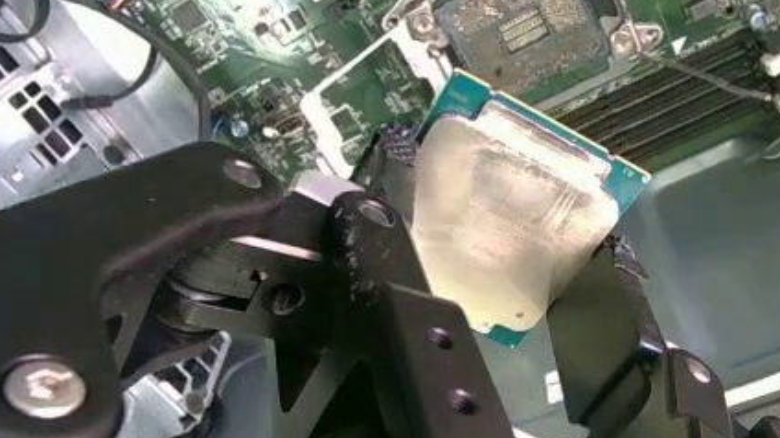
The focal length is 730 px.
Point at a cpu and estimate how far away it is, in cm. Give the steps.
Location: (510, 223)
Edge pixels: (414, 134), (582, 268)
Size in pixels = √((582 - 414)² + (268 - 134)²) = 215 px
Actual size ≈ 4.5 cm
Distance = focal length × actual size / size in pixels = 730 × 4.5 / 215 = 15.3 cm
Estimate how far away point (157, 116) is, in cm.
34.9
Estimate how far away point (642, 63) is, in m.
0.31
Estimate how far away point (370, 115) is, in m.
0.33
